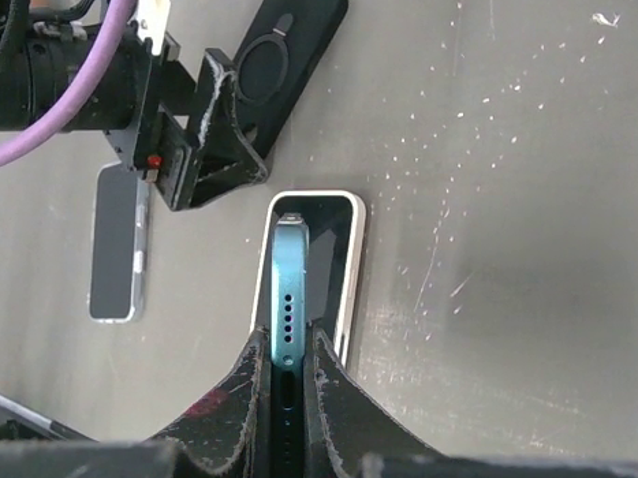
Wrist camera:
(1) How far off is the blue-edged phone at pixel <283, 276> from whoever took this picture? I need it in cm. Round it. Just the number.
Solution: 12
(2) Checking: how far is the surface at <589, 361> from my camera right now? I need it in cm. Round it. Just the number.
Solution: 25
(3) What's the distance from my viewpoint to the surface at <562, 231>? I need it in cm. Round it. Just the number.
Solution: 27
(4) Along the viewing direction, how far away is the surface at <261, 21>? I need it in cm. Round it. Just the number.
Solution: 41
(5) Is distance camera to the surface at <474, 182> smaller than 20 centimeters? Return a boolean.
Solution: false
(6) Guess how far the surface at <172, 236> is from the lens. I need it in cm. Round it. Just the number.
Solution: 45
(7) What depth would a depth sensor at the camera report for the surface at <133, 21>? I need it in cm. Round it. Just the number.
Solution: 30
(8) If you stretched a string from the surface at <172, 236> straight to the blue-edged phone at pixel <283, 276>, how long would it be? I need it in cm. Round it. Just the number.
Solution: 36
